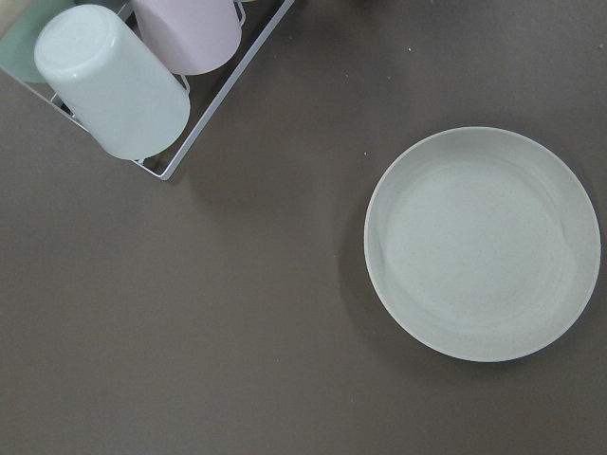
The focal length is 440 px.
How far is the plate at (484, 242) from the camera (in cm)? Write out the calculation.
Actual size ≈ 20.0 cm
Edges: (482, 127), (482, 361)
Apparent size = 361 − 127 = 234 px
Depth = focal length × actual size / apparent size = 440 × 20.0 / 234 = 37.6 cm
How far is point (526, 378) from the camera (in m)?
0.380
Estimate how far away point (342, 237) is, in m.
0.400
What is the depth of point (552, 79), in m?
0.411
